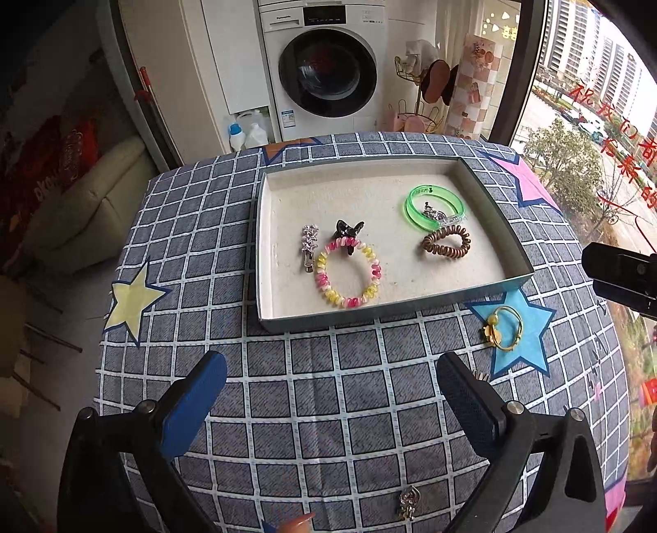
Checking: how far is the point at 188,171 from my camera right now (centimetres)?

It's 38.1 centimetres away.

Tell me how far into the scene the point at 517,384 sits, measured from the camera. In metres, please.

Roughly 0.189 metres.

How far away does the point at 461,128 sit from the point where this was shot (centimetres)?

84.1 centimetres or so.

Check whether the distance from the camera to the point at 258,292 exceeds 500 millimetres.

No

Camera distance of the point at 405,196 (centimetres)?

The camera is 31.1 centimetres from the point at 405,196.

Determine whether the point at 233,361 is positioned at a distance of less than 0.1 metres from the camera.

No

